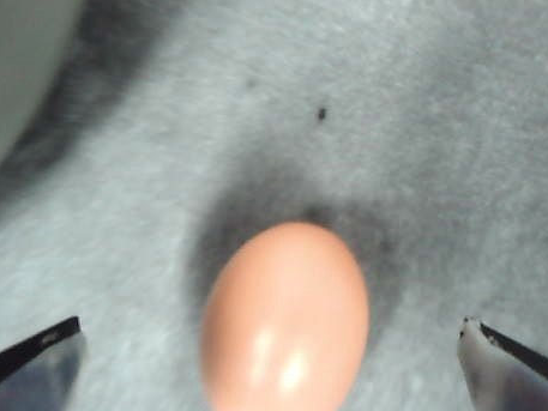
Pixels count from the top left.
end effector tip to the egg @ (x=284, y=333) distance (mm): 3
